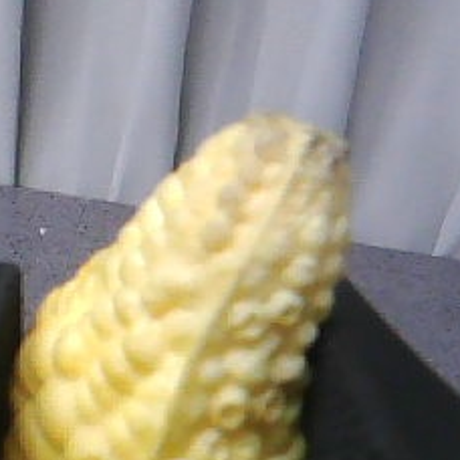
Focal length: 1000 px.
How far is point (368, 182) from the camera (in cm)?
78.8
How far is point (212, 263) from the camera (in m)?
0.104
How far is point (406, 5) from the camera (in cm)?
71.2
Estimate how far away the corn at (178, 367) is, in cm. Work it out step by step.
True size ≈ 3.1 cm
Edge pixels: (26, 339), (301, 390)
Size in the image = √((301 - 26)² + (390 - 339)²) = 280 px
Distance from the camera = focal length · true size / size in the image = 1000 · 3.1 / 280 = 11.1 cm
